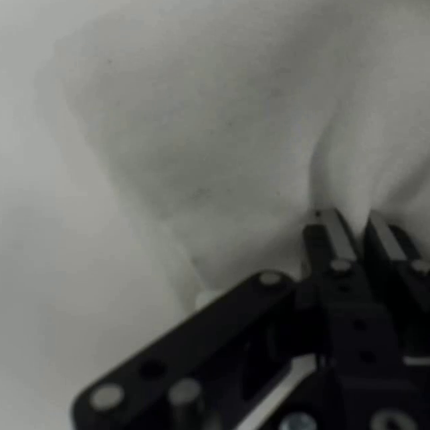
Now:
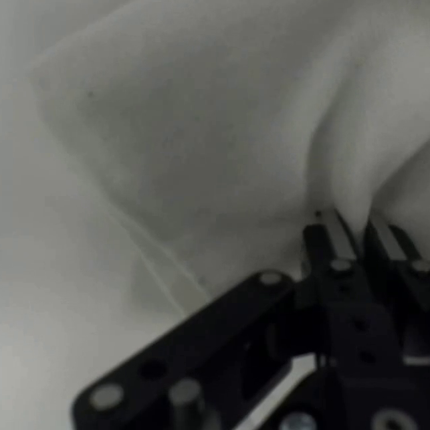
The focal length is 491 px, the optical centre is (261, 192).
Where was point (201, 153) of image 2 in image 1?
[5, 293]
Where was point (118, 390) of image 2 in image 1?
on the gripper
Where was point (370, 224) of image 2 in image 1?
moved
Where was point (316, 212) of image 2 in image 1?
moved
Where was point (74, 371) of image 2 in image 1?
out of view
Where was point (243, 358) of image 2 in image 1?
on the gripper
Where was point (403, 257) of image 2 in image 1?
on the gripper
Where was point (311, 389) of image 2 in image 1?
on the gripper
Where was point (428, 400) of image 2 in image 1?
on the gripper
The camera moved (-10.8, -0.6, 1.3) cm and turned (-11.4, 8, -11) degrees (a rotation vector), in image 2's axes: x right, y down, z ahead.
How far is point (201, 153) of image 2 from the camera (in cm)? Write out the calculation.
Same point in image 1: (5, 293)
Lens distortion: small
Without the rotation = (5, 293) rotated by (11.4, -8, 11) degrees = (-92, 138)
Shift in x = -92 - 201 = -293 px
Pixels from centre = -92 - 261 = -353 px
Depth = (focal length * move right - pixels from centre * move ahead) / shift = (491 * (-10.8) - (-353) * 1.3) / (-293) = (-5302.8 - (-458.9)) / (-293) = -4843.9 / (-293) = 16.5 cm
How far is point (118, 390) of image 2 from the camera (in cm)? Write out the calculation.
Same point in image 1: it moves with the camera, so can't triangulate
Estimated depth ~ 8.8 cm
